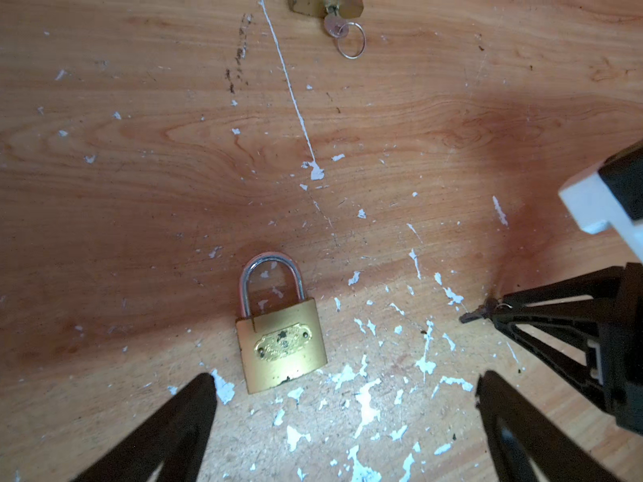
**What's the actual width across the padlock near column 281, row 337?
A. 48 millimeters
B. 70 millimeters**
A

